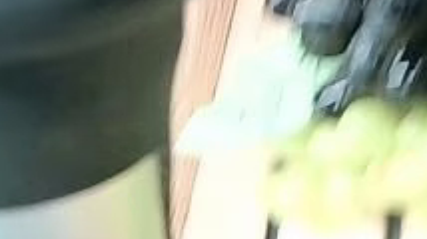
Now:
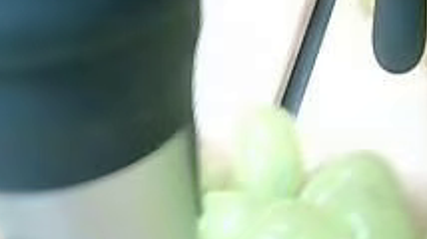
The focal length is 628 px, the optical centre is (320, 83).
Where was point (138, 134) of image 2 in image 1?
on the gripper
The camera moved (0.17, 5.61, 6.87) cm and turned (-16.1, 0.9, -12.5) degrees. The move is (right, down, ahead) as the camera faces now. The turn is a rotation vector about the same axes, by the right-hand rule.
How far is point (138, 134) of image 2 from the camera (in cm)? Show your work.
Same point in image 1: it moves with the camera, so can't triangulate
Depth ≈ 6.2 cm
